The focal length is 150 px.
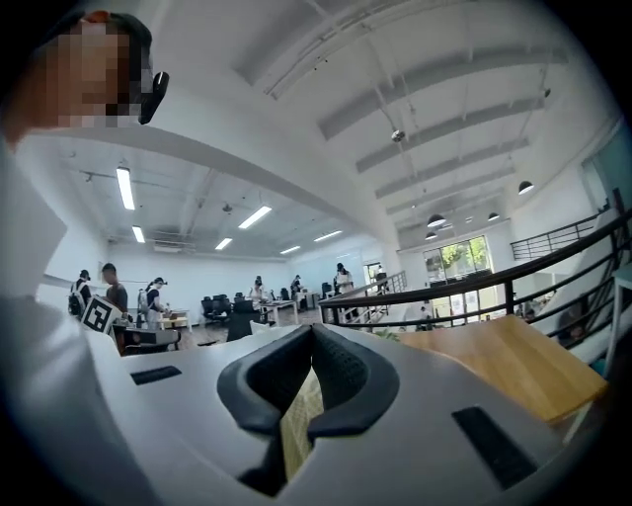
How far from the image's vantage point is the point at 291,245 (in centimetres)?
670.6

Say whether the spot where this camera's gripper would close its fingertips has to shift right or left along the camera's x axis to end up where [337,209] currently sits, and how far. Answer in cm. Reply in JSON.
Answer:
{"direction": "right", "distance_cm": 36.5}

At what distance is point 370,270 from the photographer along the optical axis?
564.4cm

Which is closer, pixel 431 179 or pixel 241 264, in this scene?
pixel 431 179

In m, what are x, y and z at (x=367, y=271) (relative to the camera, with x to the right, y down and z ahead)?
(2.166, 0.772, 5.653)

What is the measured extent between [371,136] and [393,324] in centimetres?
341.2

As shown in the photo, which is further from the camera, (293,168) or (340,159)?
(340,159)

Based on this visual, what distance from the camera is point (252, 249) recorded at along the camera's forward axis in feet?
20.516

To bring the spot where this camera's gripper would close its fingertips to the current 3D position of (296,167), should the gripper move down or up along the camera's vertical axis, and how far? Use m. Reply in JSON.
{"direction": "up", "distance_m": 0.984}

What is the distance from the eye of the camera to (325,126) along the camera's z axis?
2218mm

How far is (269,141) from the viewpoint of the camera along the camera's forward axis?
1.269m

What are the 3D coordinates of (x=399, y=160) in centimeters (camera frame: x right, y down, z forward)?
(225.8, -236.6, 323.5)

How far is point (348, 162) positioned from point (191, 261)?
6195 mm

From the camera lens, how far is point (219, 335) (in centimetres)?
352.5

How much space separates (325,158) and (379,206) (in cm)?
351.6

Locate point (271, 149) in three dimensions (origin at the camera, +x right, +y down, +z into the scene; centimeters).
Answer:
(-40.1, -98.7, 126.6)

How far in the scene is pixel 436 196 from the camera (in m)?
4.438

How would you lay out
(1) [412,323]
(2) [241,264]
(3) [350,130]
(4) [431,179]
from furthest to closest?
1. (2) [241,264]
2. (4) [431,179]
3. (3) [350,130]
4. (1) [412,323]

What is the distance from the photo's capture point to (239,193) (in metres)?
3.552

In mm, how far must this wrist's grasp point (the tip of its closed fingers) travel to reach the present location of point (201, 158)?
1351

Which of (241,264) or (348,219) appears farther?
(241,264)

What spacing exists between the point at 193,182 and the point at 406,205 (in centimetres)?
677.9

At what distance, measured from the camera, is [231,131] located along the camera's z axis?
93.9 centimetres

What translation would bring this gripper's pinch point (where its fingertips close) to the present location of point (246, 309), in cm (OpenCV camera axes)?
(-84.3, 69.7, 166.7)

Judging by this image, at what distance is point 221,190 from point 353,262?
5.072m

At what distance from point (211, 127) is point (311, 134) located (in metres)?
1.736

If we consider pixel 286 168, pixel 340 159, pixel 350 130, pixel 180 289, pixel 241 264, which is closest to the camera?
pixel 286 168
